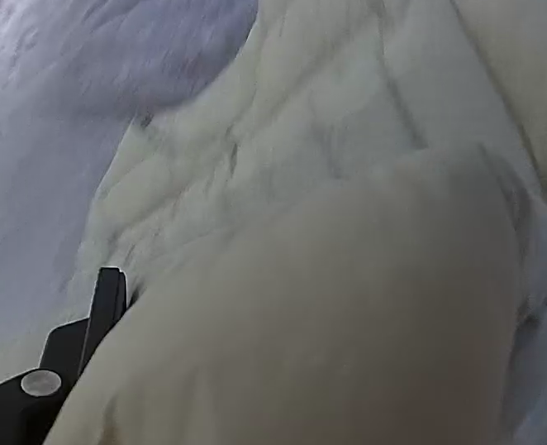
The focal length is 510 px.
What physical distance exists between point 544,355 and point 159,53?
39.3 cm

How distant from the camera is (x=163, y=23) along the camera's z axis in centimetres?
42.9

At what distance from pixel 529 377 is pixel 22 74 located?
36.95 inches

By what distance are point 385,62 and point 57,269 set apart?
20.56 inches

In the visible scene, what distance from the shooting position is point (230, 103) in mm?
323

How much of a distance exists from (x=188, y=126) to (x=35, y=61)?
58.5cm

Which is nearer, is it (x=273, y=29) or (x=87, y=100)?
(x=273, y=29)

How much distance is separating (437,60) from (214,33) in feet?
0.760

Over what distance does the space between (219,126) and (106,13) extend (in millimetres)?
316

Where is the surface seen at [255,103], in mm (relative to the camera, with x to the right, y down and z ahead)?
(-10, -70, 294)

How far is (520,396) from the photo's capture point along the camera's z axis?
143 millimetres

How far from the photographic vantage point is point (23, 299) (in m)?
0.691

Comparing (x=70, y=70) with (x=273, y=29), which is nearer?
(x=273, y=29)

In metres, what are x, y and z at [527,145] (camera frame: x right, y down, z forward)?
(0.090, -0.023, 0.160)

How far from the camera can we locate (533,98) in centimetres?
15.9

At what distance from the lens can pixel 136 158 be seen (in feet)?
1.310

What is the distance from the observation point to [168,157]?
0.372 m

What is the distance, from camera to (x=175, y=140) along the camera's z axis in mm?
372

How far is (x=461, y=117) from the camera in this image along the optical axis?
0.180 metres

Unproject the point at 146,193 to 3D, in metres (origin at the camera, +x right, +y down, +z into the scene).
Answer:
(-0.099, -0.023, 0.387)
